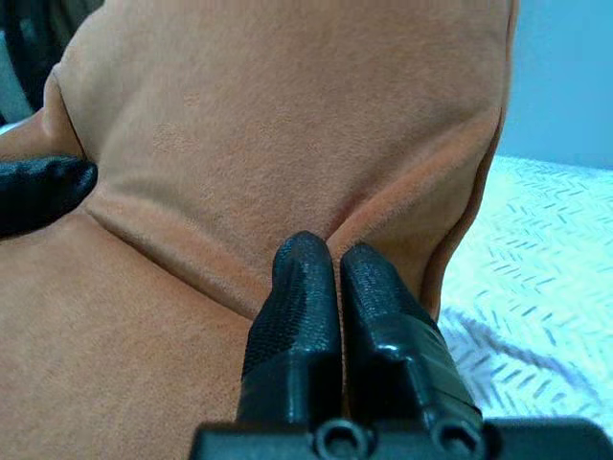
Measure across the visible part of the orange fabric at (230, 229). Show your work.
Physical size ≈ 15.8 cm
Edges: (43, 229), (465, 229)
Size in the image = 465 - 43 = 422 px
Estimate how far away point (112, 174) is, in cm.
15.5
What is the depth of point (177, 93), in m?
0.140
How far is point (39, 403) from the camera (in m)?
0.105
